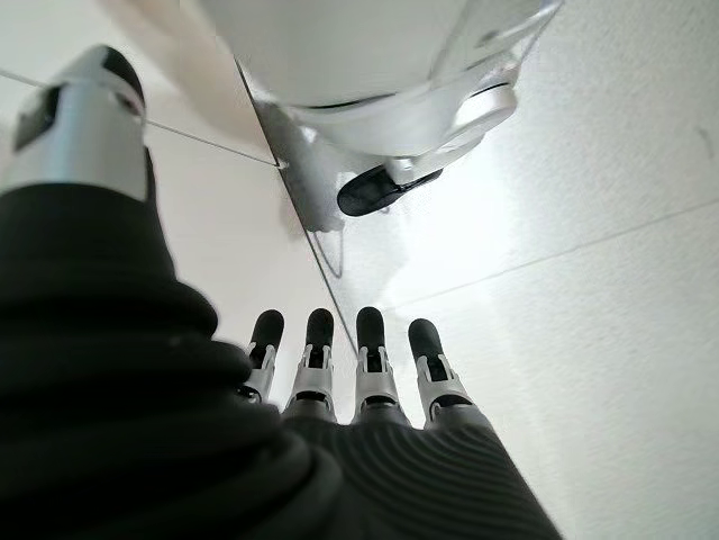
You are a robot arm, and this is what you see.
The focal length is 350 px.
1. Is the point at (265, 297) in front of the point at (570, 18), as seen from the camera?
yes
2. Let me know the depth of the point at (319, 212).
around 614mm
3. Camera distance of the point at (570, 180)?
around 546mm
